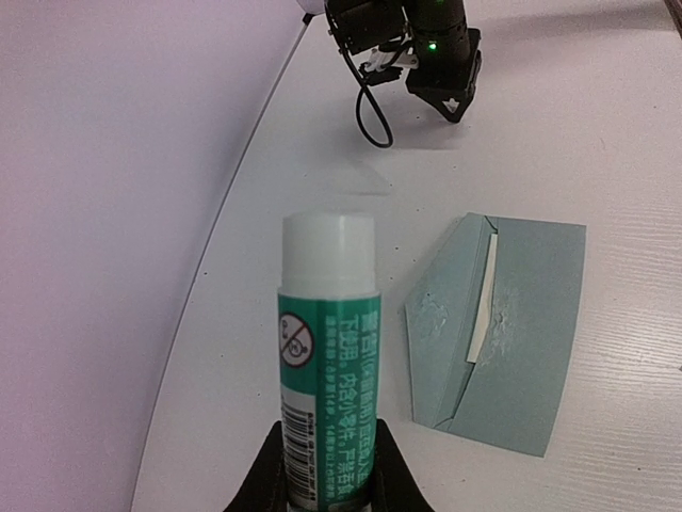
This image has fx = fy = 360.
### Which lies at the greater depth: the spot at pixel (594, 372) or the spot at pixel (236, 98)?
the spot at pixel (236, 98)

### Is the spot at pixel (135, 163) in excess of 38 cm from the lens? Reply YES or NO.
YES

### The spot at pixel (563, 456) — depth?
23.3 cm

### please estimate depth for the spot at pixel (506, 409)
27.8 cm

